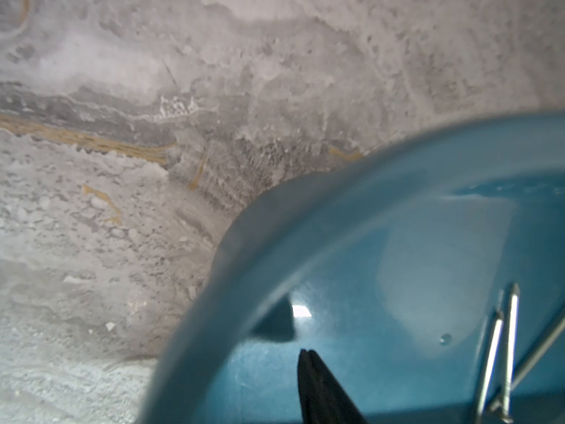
Say how the jaws should travel, in their own frame, to arrive at the nail @ (484, 382).
In the end effector's own frame, reaching the nail @ (484, 382) takes a move of 11.8 cm right, 3.4 cm down and 1.2 cm forward.
